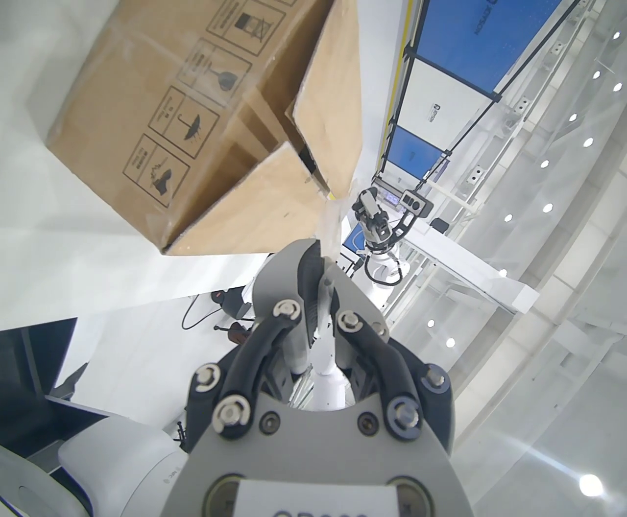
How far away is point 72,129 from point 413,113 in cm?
387.0

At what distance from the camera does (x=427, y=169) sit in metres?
4.026

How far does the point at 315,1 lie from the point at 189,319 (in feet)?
8.264

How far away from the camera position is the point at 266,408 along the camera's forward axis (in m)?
0.063

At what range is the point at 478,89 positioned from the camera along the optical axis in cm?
224.9

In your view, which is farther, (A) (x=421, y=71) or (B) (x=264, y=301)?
(A) (x=421, y=71)

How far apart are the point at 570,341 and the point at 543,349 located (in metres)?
0.436

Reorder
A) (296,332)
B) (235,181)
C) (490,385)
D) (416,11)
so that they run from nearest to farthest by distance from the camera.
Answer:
1. (296,332)
2. (235,181)
3. (416,11)
4. (490,385)

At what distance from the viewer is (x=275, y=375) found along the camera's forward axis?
0.081 m

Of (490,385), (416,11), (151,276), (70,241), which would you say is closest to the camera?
(70,241)

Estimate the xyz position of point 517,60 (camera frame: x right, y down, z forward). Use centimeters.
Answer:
(166.1, -166.7, 176.1)

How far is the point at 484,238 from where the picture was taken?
5.293 m

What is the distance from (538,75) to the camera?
407.3 cm

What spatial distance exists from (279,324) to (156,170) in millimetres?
147

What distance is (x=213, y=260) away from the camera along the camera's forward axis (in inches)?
21.91

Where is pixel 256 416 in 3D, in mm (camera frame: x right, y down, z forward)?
(-17, 42, 61)

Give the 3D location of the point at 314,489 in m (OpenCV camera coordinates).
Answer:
(-0.001, 0.048, 0.046)

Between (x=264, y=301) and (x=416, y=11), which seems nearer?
(x=264, y=301)

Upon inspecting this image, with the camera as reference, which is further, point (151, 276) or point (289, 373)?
point (151, 276)

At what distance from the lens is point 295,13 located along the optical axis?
0.138 meters

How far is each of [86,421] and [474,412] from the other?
5649mm

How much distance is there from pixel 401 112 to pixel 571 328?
4.518m

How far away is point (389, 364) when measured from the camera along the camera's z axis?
0.073m
